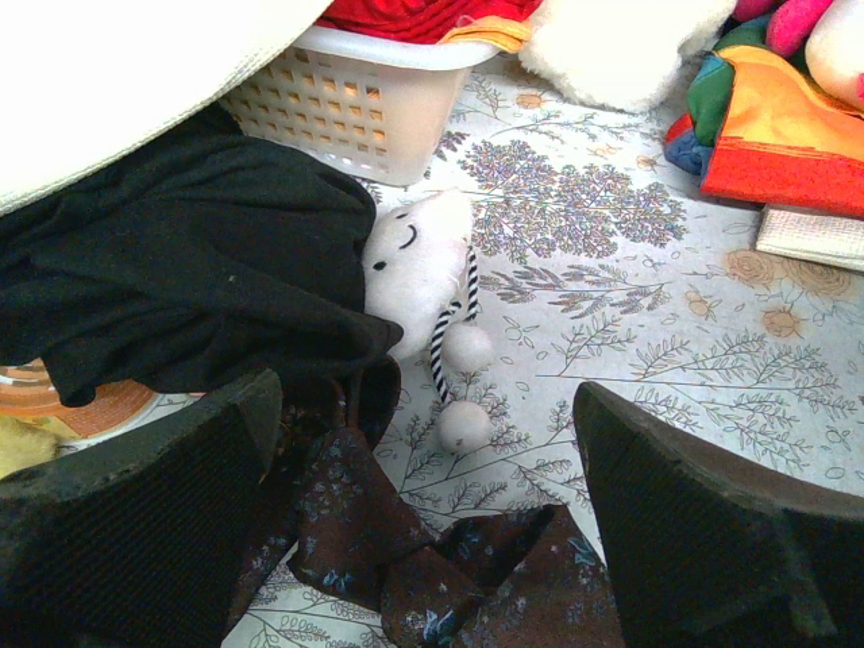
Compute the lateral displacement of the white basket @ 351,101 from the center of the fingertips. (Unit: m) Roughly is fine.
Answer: 0.04 meters to the left.
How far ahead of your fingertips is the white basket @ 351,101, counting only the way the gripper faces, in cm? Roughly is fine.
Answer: It's 17 centimeters.
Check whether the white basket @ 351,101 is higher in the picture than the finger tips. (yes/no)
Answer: Yes.
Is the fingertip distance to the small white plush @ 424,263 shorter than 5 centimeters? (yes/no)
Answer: No.
